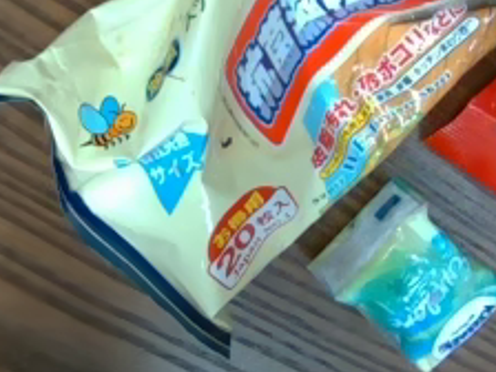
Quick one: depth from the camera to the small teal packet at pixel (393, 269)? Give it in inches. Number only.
10.7
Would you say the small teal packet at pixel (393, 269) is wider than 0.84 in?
yes
